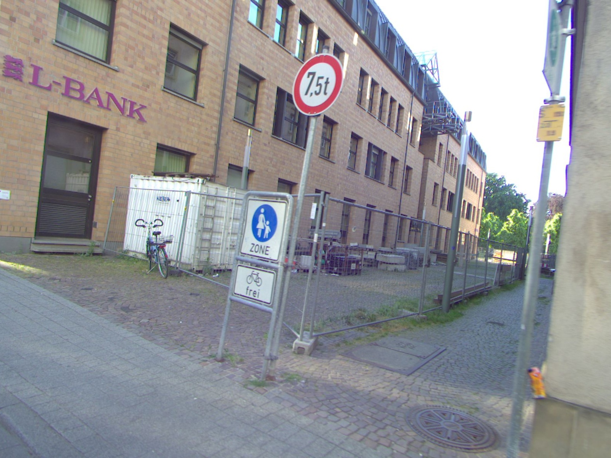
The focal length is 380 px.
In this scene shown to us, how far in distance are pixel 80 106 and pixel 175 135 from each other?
287 cm

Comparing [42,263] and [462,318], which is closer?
[462,318]

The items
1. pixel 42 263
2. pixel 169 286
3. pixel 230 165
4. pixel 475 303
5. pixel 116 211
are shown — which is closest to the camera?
pixel 169 286

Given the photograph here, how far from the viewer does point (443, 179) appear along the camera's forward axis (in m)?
37.4

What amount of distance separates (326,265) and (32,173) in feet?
28.9

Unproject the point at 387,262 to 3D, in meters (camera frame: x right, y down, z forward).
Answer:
(3.84, 1.49, 17.31)

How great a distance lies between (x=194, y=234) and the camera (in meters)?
9.77

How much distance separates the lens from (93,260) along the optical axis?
1035cm

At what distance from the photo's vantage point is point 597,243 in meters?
2.01

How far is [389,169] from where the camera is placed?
88.1 feet

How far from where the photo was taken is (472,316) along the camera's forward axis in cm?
882

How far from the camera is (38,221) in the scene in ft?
34.2

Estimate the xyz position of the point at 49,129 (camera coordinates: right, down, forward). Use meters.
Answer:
(-6.78, -2.55, 10.51)

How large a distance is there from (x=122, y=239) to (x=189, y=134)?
4084mm

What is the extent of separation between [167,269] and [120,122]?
5547mm

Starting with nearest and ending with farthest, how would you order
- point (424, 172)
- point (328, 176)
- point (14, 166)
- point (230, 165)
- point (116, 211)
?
1. point (14, 166)
2. point (116, 211)
3. point (230, 165)
4. point (328, 176)
5. point (424, 172)

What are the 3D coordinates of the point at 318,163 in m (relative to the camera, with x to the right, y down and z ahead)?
(0.70, -3.25, 19.70)

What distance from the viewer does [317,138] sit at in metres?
3.89

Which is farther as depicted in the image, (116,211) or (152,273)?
(116,211)

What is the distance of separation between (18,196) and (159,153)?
14.4 feet

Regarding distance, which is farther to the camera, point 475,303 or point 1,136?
point 475,303

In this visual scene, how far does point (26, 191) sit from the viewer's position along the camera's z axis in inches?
389

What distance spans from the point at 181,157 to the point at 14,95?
496cm
